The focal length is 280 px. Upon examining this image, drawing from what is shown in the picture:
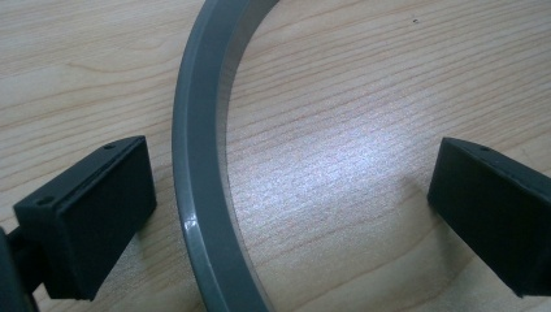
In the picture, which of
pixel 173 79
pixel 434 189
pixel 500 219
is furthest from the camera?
pixel 173 79

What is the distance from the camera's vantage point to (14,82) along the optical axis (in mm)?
111

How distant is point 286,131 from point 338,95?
0.027 meters

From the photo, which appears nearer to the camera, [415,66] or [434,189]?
[434,189]

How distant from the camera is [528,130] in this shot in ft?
0.355

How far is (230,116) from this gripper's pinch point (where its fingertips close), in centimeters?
2.4

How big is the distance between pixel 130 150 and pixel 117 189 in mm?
11

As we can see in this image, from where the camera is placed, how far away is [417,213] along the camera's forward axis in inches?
3.75

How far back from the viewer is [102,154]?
0.236ft

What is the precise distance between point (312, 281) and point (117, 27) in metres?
0.130

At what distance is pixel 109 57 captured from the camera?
0.117m

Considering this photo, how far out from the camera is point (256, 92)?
0.112 meters

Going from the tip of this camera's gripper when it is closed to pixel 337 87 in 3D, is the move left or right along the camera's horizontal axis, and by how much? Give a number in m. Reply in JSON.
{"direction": "right", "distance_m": 0.020}

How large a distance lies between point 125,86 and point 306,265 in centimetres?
9.6

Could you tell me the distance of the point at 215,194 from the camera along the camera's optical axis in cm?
7.6

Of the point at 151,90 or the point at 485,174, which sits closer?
the point at 485,174

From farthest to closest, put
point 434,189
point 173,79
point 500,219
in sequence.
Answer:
1. point 173,79
2. point 434,189
3. point 500,219

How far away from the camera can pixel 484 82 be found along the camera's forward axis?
0.117 m

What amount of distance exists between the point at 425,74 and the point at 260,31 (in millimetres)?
73

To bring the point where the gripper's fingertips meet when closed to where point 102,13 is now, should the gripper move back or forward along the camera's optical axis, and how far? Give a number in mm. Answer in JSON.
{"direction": "forward", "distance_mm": 19}

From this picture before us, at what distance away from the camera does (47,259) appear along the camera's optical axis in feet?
0.179

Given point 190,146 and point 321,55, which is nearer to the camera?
point 190,146

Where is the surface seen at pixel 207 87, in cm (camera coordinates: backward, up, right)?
(-8.9, 2.2, -2.1)

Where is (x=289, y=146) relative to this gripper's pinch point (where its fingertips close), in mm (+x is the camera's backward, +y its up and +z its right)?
(4, -1, 0)

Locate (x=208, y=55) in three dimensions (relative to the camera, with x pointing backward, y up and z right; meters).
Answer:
(-0.094, 0.034, -0.022)

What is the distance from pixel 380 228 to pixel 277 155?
0.043 metres

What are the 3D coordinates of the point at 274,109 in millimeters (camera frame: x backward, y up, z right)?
(-109, 18, 0)
